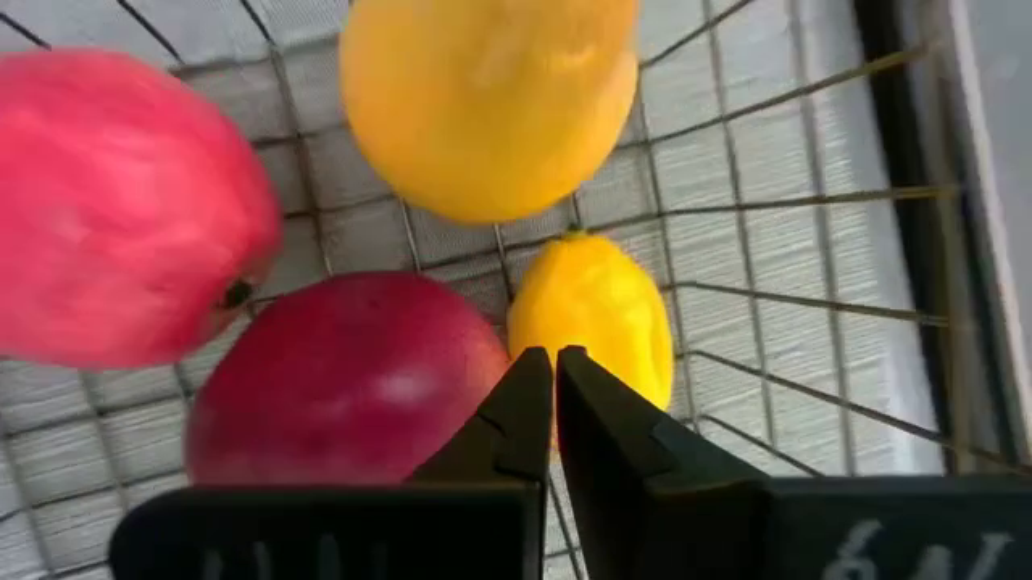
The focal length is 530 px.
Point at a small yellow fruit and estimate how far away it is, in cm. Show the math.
Position in the image: (600, 310)
Edge pixels: (522, 286), (672, 336)
Apparent span = √((672 − 522)² + (336 − 286)²) = 158 px
Real span ≈ 5.1 cm
Distance = focal length × real span ÷ apparent span = 530 × 5.1 ÷ 158 = 17.1 cm
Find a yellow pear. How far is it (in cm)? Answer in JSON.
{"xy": [486, 97], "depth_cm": 10.6}
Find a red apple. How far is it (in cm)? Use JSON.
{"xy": [131, 210], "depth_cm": 11.4}
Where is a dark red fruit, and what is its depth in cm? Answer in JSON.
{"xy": [349, 387], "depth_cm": 12.8}
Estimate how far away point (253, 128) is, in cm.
17.1
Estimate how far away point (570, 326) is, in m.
0.155
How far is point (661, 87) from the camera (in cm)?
18.3
